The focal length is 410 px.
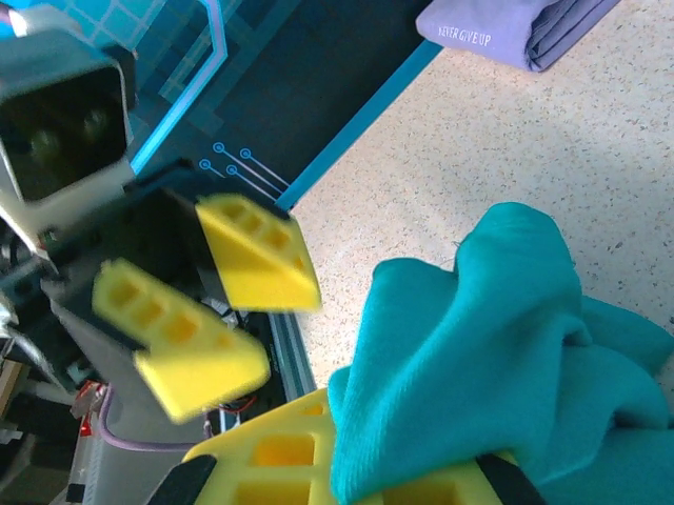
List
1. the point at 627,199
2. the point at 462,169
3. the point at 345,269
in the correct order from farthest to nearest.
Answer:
the point at 345,269 > the point at 462,169 > the point at 627,199

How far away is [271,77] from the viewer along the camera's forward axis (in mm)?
612

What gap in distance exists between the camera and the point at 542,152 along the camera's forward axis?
0.379 metres

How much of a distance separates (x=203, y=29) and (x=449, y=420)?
0.621 m

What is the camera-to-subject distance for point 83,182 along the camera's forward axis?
157mm

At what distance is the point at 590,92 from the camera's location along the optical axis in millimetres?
373

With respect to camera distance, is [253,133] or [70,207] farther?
[253,133]

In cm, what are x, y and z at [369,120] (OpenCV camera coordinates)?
(4.7, -20.8, 62.9)

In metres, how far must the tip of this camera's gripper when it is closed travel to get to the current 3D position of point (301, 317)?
0.426

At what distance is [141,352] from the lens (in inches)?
4.86

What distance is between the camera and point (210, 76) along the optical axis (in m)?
0.588

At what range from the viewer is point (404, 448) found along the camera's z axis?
0.062 metres

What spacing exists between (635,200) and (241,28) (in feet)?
1.695

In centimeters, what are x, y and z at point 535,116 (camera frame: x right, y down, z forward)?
(19.5, -13.9, 40.4)

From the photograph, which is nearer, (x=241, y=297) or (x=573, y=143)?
(x=241, y=297)

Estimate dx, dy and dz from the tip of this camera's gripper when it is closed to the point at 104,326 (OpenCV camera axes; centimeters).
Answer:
(-7.4, -1.3, 3.5)

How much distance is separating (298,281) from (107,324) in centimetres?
6.7

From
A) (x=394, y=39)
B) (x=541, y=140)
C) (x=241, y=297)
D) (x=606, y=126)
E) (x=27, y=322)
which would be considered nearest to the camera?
(x=27, y=322)

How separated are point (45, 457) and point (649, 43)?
2.548 meters

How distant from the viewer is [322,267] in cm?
53.1

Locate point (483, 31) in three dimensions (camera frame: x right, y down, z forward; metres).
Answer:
(0.162, -0.252, 0.456)

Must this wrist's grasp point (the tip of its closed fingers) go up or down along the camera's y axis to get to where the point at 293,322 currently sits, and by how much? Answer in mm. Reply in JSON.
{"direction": "down", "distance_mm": 48}

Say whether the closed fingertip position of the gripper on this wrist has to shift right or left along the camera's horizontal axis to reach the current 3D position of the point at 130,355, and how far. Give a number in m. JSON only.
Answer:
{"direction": "left", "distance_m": 0.064}

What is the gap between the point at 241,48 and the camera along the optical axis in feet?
1.898

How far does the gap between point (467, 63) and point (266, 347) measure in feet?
1.446

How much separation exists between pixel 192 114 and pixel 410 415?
638 mm

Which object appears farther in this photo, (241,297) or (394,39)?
(394,39)
